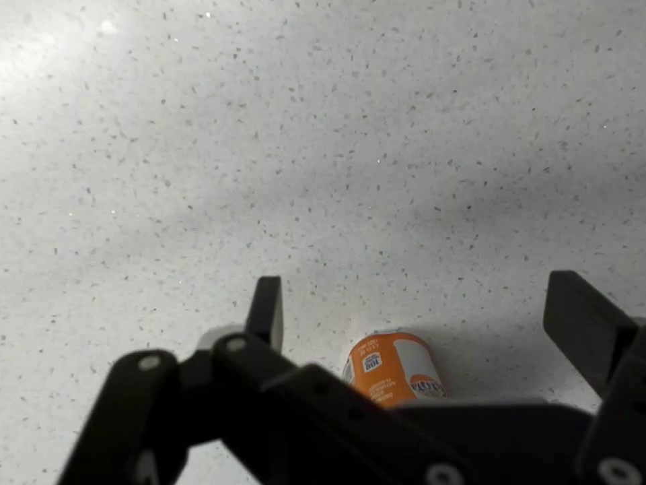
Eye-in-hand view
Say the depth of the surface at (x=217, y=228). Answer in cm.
26.7cm
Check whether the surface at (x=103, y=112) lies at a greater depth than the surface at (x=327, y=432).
Yes
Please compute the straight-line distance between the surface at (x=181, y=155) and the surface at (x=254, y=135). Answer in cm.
3.9cm
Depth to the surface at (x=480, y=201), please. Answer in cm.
26.9cm
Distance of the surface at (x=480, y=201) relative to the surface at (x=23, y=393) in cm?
28.8cm
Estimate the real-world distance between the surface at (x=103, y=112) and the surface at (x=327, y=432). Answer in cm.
21.9cm
